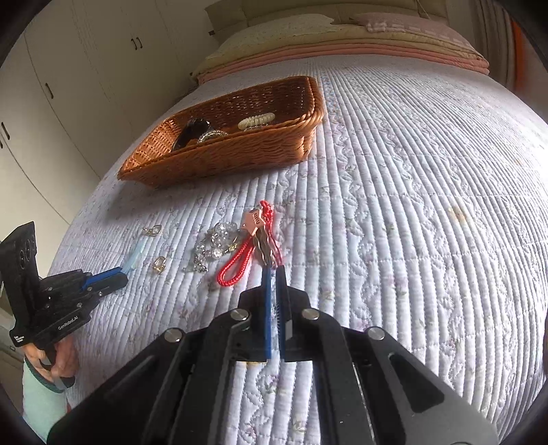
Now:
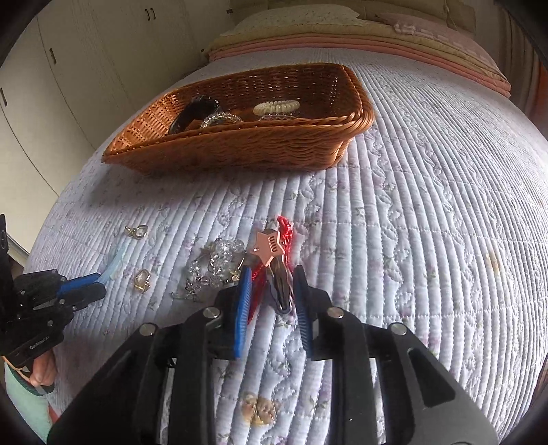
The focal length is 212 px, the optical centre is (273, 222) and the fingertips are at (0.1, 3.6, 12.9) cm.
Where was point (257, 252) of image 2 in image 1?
[245, 226]
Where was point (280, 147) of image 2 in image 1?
[256, 149]
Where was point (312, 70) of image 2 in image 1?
[284, 84]
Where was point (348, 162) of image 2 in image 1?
[317, 155]
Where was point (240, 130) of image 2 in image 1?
[225, 140]
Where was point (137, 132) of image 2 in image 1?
[144, 154]
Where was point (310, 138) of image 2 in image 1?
[274, 138]
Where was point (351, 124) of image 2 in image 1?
[302, 123]
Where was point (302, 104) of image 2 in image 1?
[278, 115]
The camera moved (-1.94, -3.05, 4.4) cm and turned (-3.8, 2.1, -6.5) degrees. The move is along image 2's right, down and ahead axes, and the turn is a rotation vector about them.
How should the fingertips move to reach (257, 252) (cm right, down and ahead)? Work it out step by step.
Match in image 1: (245, 226)
Lens distortion: small
Without the rotation = (245, 226) rotated by (3.8, -2.1, 6.5) degrees = (238, 208)
Parallax in y = 208 - 252 = -44 px
Pixels from centre = 208 - 222 = -14 px
Depth = (focal length × move down - pixels from centre × move ahead) / parallax = (212 × (-3.05) - (-14) × 4.4) / (-44) = (-646.6 - (-61.6)) / (-44) = -585 / (-44) = 13.3 cm
Right of the camera = (x - centre x) × depth / focal length = (257 - 273) × 13.3 / 212 = -1.0 cm
Down from the camera = (y - centre y) × depth / focal length = (252 - 222) × 13.3 / 212 = 1.9 cm
From the fingertips = (right, down, depth) - fingertips = (-1.0, 1.9, 13.3) - (0.1, 3.6, 12.9) = (-1.1, -1.7, 0.4) cm
Would closing now pinch that exact spot? maybe
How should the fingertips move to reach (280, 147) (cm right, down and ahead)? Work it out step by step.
Match in image 1: (256, 149)
Lens distortion: small
Without the rotation = (256, 149) rotated by (3.8, -2.1, 6.5) degrees = (257, 131)
Parallax in x = 257 - 280 = -23 px
Pixels from centre = 257 - 273 = -16 px
Depth = (focal length × move right - pixels from centre × move ahead) / parallax = (212 × (-1.94) - (-16) × 4.4) / (-23) = (-411.28 - (-70.4)) / (-23) = -340.88 / (-23) = 14.8 cm
Right of the camera ≈ 0.5 cm
Down from the camera ≈ -5.5 cm
From the fingertips = (right, down, depth) - fingertips = (0.5, -5.5, 14.8) - (0.1, 3.6, 12.9) = (0.4, -9.1, 1.9) cm
Would closing now pinch that exact spot? no
